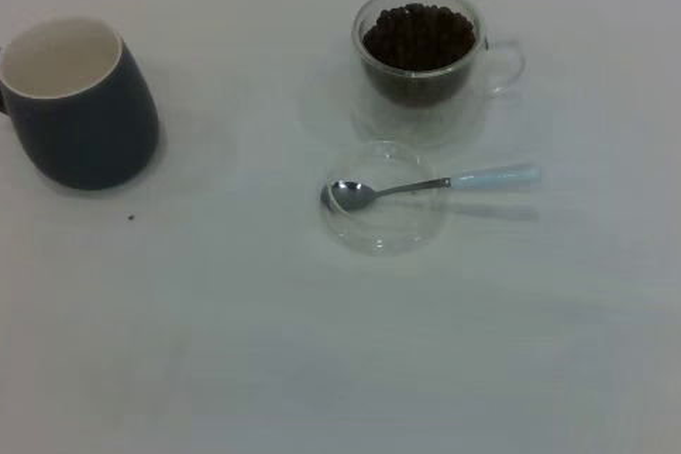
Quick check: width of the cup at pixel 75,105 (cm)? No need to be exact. 9 cm
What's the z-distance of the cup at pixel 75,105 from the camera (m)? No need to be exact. 0.53 m
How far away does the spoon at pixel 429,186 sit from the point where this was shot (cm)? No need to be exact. 60 cm
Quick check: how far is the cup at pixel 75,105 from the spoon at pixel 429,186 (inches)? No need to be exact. 9 in
